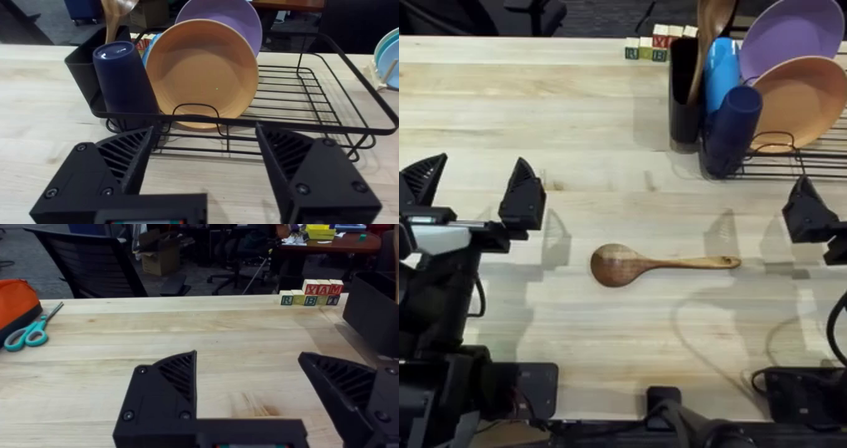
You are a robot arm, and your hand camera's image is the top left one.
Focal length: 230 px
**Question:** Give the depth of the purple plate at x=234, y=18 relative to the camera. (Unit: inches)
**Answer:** 17.4 in

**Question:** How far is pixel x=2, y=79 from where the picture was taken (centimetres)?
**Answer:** 53.3 cm

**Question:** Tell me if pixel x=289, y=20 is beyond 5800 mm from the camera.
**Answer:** No

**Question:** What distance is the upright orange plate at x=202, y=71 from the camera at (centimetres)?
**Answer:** 36.6 cm

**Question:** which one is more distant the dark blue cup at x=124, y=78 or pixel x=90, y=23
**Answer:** Pixel x=90, y=23

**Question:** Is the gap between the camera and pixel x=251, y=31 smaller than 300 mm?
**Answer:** No

